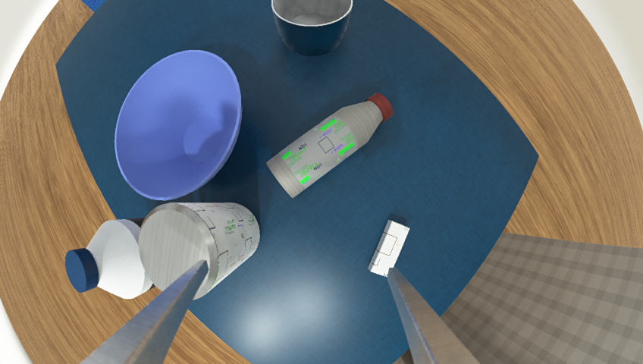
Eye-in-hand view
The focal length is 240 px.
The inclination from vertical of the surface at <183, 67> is 22 degrees.
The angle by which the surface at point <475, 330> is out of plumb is 0 degrees.
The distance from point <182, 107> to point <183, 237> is 7.1 in.
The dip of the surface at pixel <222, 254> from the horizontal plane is 90 degrees.
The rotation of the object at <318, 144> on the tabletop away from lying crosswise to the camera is 37 degrees.
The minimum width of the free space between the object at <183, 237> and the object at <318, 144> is 1.8 in.
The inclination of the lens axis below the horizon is 85 degrees.
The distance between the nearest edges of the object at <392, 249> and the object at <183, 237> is 4.8 in.
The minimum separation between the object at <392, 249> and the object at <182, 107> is 6.7 in.
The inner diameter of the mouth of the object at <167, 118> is 5.5 in.
